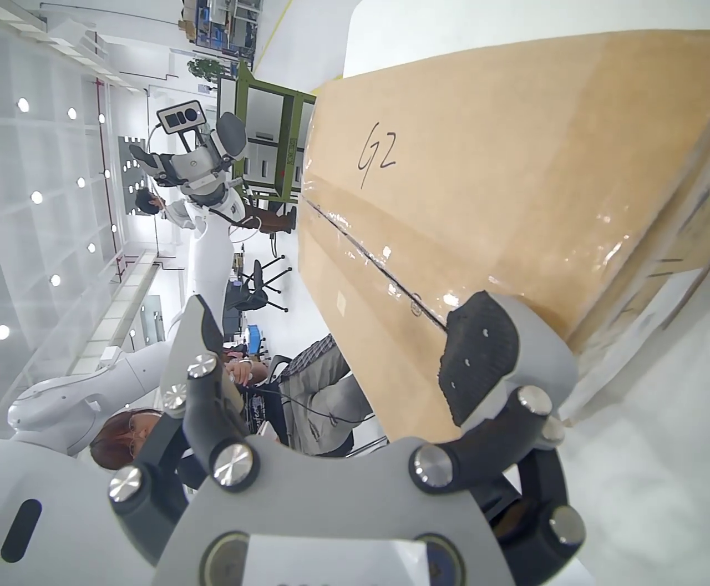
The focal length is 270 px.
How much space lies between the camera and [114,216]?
538.9cm

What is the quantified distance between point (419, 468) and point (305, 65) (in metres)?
3.308

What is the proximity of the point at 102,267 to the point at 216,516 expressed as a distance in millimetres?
7040

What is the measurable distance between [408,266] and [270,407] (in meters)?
1.080

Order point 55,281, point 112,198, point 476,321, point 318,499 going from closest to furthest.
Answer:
point 318,499 < point 476,321 < point 55,281 < point 112,198

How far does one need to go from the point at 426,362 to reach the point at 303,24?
144.91 inches

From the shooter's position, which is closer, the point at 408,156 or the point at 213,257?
the point at 408,156

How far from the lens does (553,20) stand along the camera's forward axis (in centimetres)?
20.3

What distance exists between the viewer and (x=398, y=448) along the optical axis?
0.201 ft

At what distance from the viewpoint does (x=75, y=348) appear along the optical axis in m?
4.342

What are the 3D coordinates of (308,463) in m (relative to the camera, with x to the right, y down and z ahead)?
(-0.008, 0.042, 0.060)

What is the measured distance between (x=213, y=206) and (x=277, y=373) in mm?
1022

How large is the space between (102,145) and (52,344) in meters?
3.997

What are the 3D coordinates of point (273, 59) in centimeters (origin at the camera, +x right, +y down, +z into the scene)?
(-98.0, -311.6, 352.1)

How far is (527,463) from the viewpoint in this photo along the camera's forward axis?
6.6cm

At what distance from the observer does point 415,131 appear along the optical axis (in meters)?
0.133

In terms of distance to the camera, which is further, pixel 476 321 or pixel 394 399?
pixel 394 399

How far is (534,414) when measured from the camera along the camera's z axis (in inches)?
2.41

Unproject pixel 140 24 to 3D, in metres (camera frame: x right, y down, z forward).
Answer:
(-3.575, -4.569, 4.153)

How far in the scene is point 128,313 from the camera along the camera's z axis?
516.6 centimetres

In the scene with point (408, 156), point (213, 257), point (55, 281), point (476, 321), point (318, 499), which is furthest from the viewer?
point (55, 281)

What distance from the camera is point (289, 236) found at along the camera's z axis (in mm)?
3251

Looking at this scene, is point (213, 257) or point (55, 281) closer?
point (213, 257)
